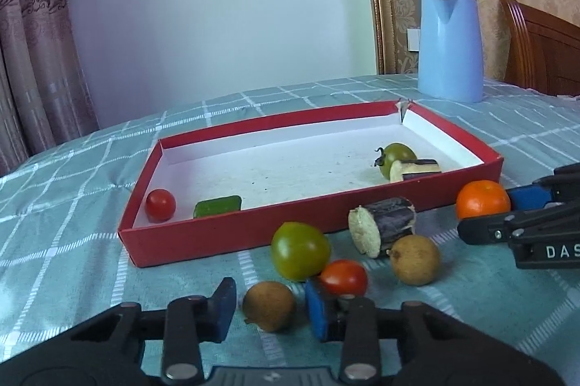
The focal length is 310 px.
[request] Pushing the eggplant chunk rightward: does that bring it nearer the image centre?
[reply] no
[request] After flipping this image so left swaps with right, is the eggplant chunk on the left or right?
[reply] left
